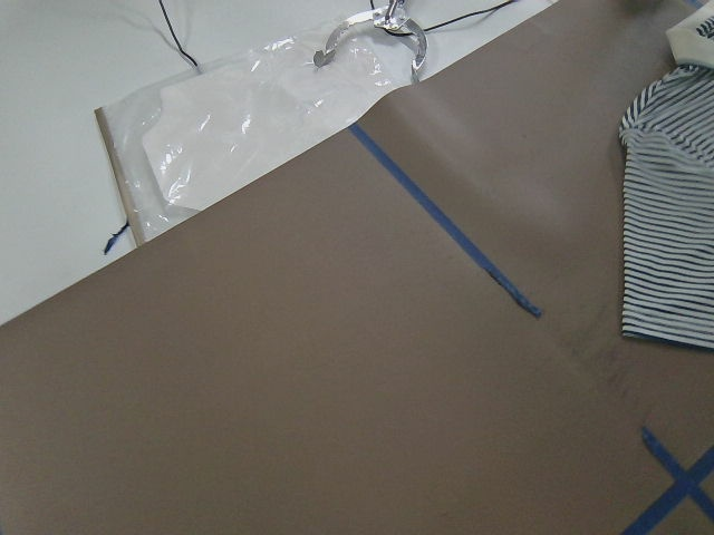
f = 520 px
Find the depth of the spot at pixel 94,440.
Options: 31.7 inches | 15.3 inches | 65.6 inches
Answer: 15.3 inches
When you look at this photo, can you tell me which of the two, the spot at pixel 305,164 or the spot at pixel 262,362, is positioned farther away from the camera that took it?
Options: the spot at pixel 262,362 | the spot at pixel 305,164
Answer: the spot at pixel 305,164
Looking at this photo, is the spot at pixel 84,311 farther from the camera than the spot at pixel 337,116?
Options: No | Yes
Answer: No
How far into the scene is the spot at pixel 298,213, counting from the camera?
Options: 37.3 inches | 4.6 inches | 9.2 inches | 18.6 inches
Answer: 18.6 inches
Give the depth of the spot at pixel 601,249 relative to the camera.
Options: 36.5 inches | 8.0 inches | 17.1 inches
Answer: 17.1 inches
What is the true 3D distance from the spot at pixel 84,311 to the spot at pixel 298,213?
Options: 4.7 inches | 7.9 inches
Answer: 7.9 inches
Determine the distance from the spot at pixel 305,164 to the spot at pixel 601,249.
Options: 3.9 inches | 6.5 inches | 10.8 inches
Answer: 10.8 inches
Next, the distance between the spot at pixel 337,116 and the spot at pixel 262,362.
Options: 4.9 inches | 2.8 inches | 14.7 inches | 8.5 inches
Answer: 14.7 inches
